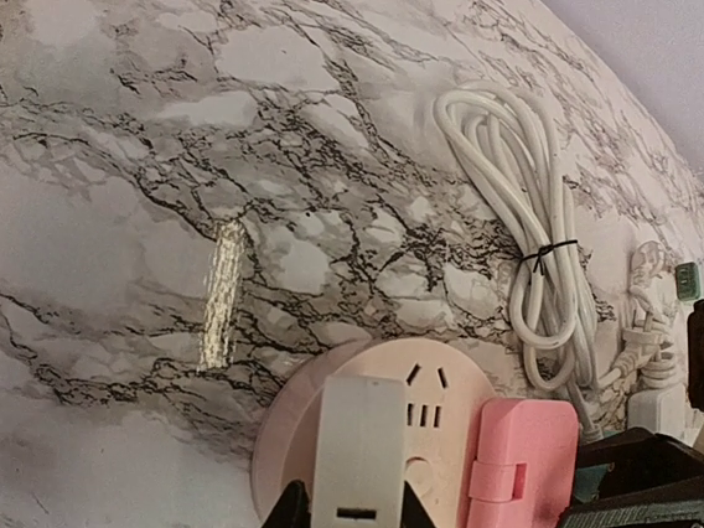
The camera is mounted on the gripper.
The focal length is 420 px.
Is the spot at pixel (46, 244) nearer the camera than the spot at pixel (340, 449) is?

no

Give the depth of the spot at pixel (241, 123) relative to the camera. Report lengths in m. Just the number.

0.160

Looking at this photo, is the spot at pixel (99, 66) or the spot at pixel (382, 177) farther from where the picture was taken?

spot at pixel (382, 177)

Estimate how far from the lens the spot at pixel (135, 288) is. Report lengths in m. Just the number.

0.128

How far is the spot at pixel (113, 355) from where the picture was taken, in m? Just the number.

0.120

